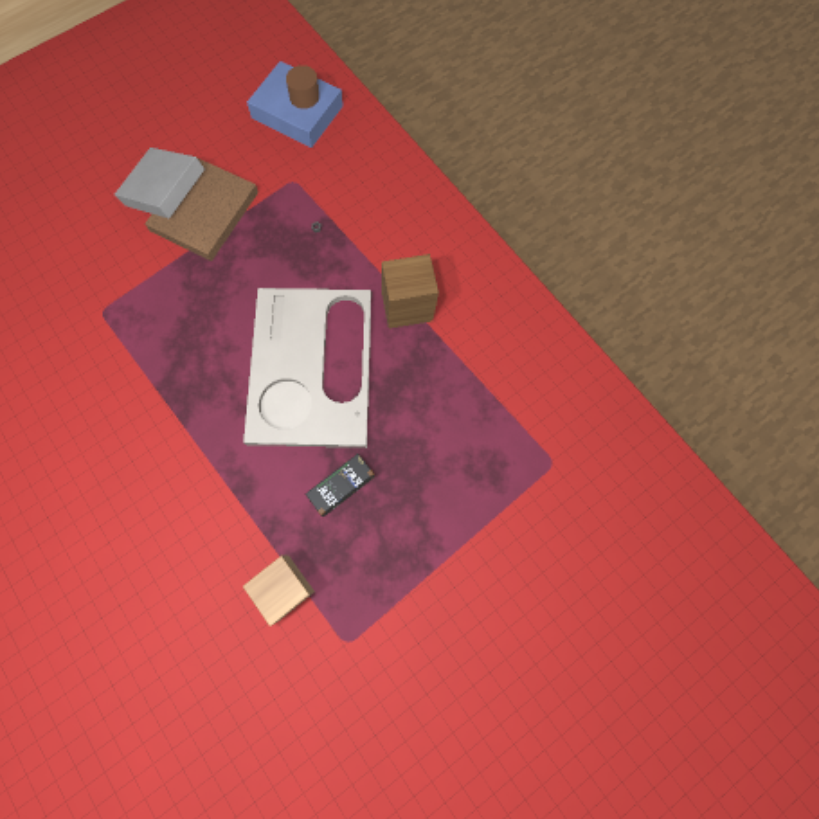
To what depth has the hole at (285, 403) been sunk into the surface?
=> 0.008 meters
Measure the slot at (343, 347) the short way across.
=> 0.040 meters
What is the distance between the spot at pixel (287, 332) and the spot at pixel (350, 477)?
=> 0.166 meters
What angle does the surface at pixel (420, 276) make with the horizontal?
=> 0 degrees
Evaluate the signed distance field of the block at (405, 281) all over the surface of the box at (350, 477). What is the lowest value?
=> 0.139 meters
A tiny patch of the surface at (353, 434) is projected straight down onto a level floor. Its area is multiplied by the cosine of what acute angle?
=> 1 degree
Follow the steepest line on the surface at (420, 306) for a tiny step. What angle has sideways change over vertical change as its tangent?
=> 0 degrees
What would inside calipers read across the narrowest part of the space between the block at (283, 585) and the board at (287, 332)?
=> 0.104 meters
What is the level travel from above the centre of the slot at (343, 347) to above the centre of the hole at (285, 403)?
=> 0.082 meters
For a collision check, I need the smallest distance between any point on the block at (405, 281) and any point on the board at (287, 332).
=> 0.011 meters
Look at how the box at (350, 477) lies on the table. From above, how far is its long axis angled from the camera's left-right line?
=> 39 degrees
